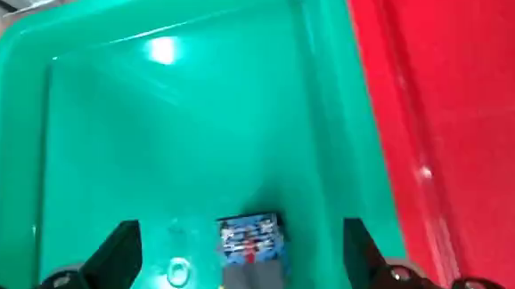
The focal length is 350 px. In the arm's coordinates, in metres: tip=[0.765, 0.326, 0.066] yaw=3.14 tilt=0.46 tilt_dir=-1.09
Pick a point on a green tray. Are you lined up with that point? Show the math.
Green tray: pixel (190, 97)
Spot straight below the gripper: (261, 219)
Error right in the picture ≈ -0.056 m
Error up in the picture ≈ 0.080 m
Picture right, in the arm's axes = (cos(yaw), sin(yaw)) = (cos(3.14), sin(3.14)) = (-1.000, 0.002)
Picture up, in the arm's axes = (-sin(yaw), cos(yaw)) = (-0.002, -1.000)
Move = error right · picture right + error up · picture up = -0.056 · (-1.000, 0.002) + 0.080 · (-0.002, -1.000) = (0.056, -0.080) m
Goal = tip + move = (0.765, 0.326) + (0.056, -0.080) = (0.821, 0.246) m
Distance to move = √(0.056² + (-0.080)²) = 0.098 m
Lined up (within 0.02 m)? 0.098 ≥ 0.02, so no
